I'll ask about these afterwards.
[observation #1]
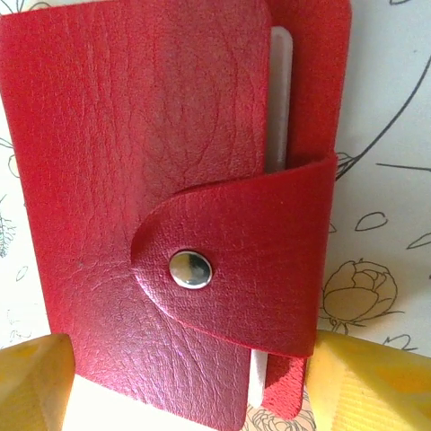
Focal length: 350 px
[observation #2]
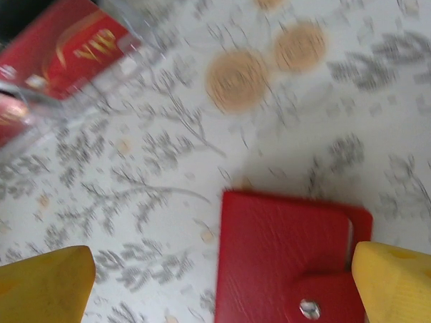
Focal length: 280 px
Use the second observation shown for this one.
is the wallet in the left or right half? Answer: Right
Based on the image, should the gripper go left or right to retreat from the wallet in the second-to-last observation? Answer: Right
